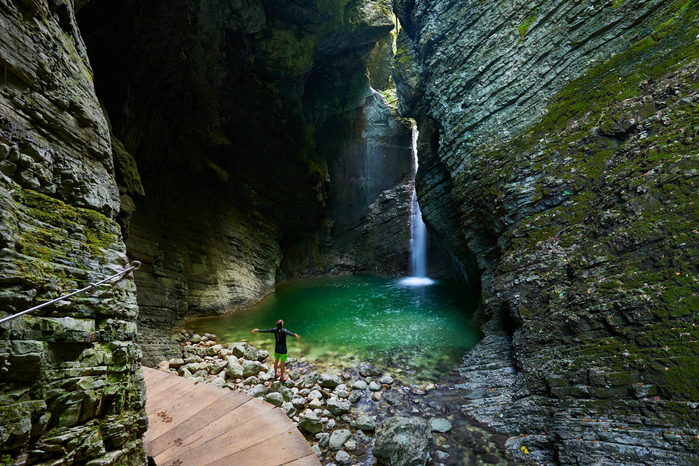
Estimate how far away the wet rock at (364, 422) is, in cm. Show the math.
Opposite edges: (351, 423), (374, 430)
Real span ≈ 43.0 cm
Span in the image = √((374 − 351)² + (430 − 423)²) = 24 px
Focal length ≈ 280 px
Distance from the camera = focal length × real span ÷ span in the image = 280 × 43.0 ÷ 24 = 501.7 cm
